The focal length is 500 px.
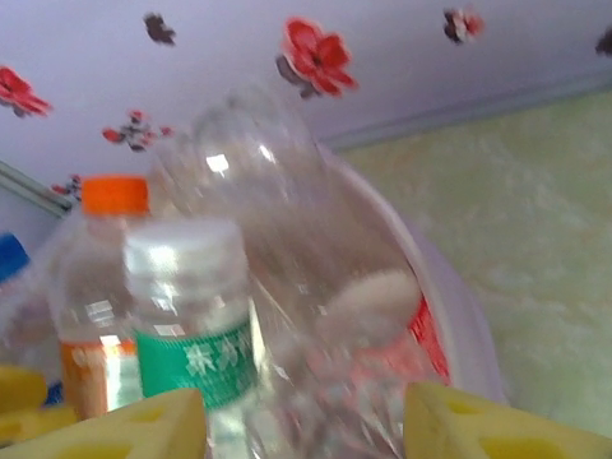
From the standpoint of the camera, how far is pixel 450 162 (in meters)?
0.54

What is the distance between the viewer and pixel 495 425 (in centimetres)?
7.3

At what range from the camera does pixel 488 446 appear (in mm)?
71

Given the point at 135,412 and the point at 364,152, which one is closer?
the point at 135,412

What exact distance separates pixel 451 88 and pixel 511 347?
11.45 inches

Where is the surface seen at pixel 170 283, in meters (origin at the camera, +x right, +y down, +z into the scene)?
(-0.044, 0.017, 0.160)

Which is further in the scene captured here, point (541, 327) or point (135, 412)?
point (541, 327)

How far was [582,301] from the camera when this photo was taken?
416mm

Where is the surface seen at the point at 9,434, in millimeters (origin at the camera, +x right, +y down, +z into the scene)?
(-105, 73, 174)

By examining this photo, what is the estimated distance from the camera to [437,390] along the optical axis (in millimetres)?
86

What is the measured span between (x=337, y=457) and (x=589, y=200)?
349 mm

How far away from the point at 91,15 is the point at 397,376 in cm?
50.7

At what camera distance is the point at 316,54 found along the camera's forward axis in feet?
1.76

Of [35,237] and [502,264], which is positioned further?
[35,237]

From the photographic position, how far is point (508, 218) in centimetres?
47.7

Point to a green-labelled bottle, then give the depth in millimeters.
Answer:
[195, 342], 162 millimeters

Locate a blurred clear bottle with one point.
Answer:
(316, 278)

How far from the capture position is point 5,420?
182 millimetres

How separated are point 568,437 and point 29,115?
784 mm
